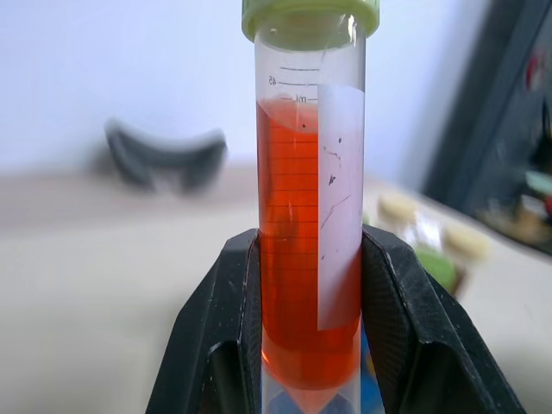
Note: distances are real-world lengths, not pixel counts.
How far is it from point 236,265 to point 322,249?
2.0cm

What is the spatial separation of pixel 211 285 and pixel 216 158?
0.498m

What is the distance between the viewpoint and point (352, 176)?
7.8 centimetres

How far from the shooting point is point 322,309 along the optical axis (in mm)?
82

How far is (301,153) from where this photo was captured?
77 millimetres

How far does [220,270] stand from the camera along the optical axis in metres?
0.072

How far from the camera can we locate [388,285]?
0.067 m

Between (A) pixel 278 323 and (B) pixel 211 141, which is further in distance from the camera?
(B) pixel 211 141

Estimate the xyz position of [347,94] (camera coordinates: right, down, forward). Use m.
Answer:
(0.016, -0.025, 0.076)

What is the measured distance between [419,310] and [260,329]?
3.9cm

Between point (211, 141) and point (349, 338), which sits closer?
point (349, 338)

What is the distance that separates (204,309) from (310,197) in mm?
33

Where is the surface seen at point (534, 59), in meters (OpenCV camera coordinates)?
(0.738, -0.425, 0.964)

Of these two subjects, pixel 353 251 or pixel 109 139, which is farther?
pixel 109 139

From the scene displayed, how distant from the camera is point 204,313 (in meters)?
0.062

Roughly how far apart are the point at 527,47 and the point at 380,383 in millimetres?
1184

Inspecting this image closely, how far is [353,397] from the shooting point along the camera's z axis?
9.7 centimetres

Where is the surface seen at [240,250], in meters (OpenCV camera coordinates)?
(-0.008, 0.010, 0.078)

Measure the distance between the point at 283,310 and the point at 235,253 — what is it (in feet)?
0.066

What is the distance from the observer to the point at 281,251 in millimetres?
81

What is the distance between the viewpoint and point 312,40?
73mm
